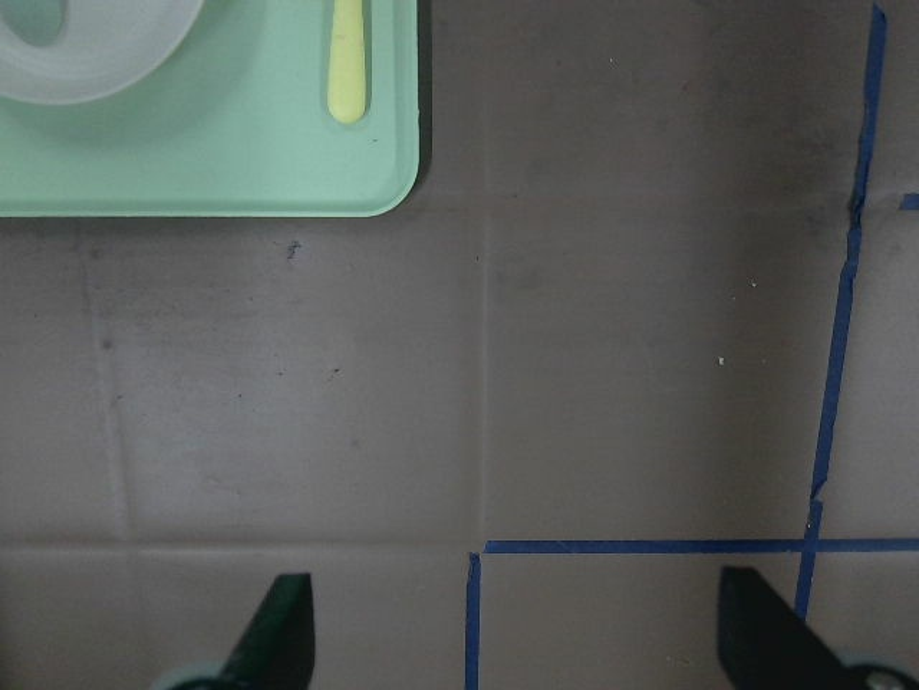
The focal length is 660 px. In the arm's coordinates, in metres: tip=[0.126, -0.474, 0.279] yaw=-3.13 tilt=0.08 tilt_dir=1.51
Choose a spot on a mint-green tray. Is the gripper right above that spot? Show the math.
Mint-green tray: pixel (227, 132)
Where the gripper would land: (485, 360)
Error right in the image ≈ -0.153 m
Error up in the image ≈ 0.144 m
Image right, in the arm's axes = (cos(yaw), sin(yaw)) = (cos(-3.13), sin(-3.13)) = (-1.000, -0.012)
Image up, in the arm's axes = (-sin(yaw), cos(yaw)) = (0.012, -1.000)
Move = error right · image right + error up · image up = -0.153 · (-1.000, -0.012) + 0.144 · (0.012, -1.000) = (0.155, -0.142) m
New position = tip + move = (0.126, -0.474) + (0.155, -0.142) = (0.281, -0.616) m
Length of the move = √(0.155² + (-0.142)²) = 0.210 m
Lined up (within 0.02 m)? 0.210 ≥ 0.02, so no
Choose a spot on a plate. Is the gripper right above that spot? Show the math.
Plate: pixel (109, 43)
Where the gripper would land: (485, 360)
Error right in the image ≈ -0.218 m
Error up in the image ≈ 0.195 m
Image right, in the arm's axes = (cos(yaw), sin(yaw)) = (cos(-3.13), sin(-3.13)) = (-1.000, -0.012)
Image up, in the arm's axes = (-sin(yaw), cos(yaw)) = (0.012, -1.000)
Move = error right · image right + error up · image up = -0.218 · (-1.000, -0.012) + 0.195 · (0.012, -1.000) = (0.220, -0.192) m
New position = tip + move = (0.126, -0.474) + (0.220, -0.192) = (0.346, -0.666) m
Length of the move = √(0.220² + (-0.192)²) = 0.292 m
Lined up (within 0.02 m)? 0.292 ≥ 0.02, so no
